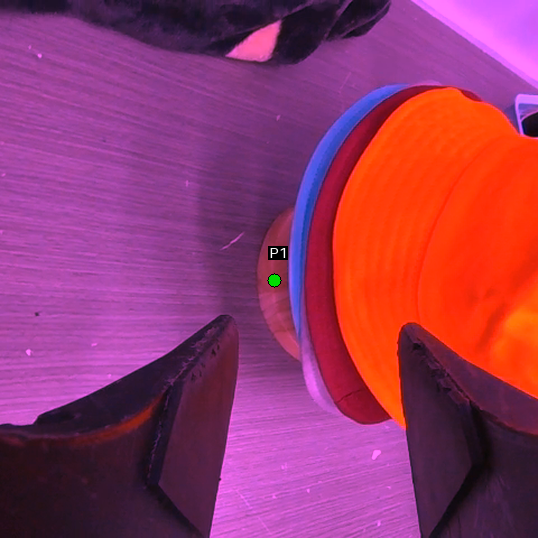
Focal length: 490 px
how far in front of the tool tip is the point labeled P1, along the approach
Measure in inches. That'd be 6.1 inches.
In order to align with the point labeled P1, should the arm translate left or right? Going by the photo, left.
